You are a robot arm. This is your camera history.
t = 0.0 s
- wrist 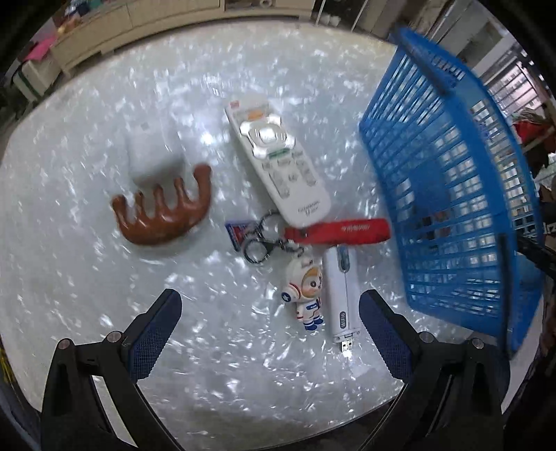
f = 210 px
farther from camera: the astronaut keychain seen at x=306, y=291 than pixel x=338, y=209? no
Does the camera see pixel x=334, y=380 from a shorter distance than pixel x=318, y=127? yes
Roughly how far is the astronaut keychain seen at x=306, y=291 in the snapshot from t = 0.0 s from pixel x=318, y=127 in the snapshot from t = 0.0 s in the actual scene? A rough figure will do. 17 cm
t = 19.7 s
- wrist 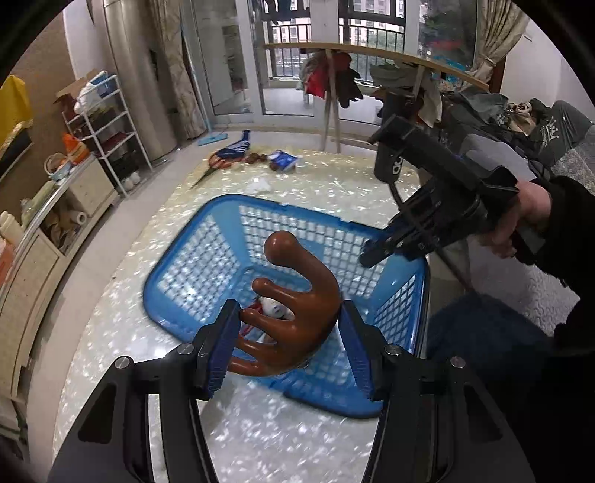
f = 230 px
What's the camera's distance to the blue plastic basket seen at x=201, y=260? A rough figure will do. I'd estimate 29 cm.
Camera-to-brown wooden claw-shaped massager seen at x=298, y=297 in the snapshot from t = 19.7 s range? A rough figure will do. It's about 12 cm away.
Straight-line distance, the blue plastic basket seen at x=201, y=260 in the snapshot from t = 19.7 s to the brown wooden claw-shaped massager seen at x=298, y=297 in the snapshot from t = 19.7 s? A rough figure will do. My estimate is 20 cm.
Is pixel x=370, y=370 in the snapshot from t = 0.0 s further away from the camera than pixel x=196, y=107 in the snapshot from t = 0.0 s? no
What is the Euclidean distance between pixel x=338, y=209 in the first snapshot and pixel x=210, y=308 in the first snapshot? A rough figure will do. Just about 14 cm.
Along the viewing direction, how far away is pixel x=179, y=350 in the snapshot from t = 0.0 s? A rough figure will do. I'd estimate 15 cm.
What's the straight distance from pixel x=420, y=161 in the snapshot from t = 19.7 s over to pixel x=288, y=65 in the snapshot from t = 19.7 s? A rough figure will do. Straight line: 212 cm.
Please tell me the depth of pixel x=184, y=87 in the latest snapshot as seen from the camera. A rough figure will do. Close to 132 cm.
